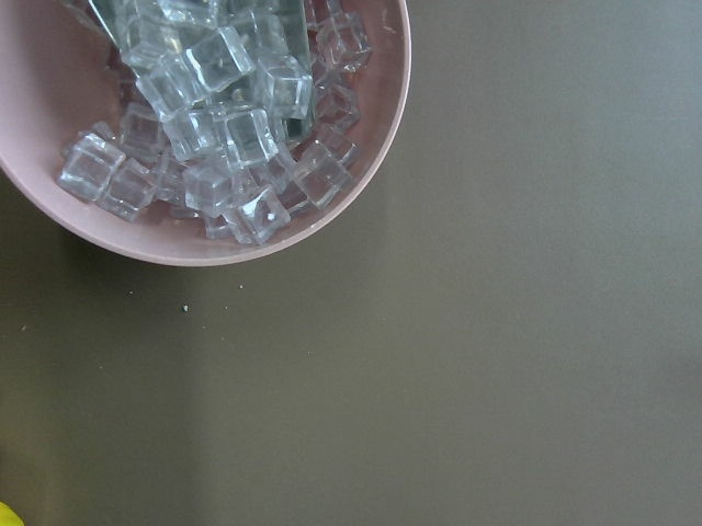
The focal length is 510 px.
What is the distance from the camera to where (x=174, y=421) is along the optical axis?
33.2cm

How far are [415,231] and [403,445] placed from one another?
0.484 ft

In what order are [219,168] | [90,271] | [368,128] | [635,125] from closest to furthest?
[219,168] < [368,128] < [90,271] < [635,125]

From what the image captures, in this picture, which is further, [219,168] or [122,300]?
[122,300]

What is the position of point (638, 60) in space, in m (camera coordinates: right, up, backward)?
(0.203, 0.142, -0.358)

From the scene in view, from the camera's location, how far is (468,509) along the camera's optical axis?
1.171 feet

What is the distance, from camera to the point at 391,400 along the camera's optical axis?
1.140 ft

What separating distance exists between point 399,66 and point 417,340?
0.596 ft

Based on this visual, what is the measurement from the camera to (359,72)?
0.291 metres

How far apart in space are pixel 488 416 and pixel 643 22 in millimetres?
300

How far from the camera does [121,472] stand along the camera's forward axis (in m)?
0.329

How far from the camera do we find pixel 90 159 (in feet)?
0.827

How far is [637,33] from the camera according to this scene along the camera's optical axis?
0.357 meters

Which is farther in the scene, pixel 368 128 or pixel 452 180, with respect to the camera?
pixel 452 180

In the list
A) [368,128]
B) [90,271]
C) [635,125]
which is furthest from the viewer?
[635,125]

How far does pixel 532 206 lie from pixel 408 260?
0.312ft

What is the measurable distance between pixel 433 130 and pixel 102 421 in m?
0.289

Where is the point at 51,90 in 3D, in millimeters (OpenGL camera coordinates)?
(-160, 91, -269)

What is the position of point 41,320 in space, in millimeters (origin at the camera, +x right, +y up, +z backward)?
(-196, -37, -319)

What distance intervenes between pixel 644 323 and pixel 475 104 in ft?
0.654

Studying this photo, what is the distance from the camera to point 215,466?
0.336 meters

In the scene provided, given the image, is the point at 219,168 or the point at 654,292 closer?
the point at 219,168

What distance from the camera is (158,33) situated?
9.28 inches
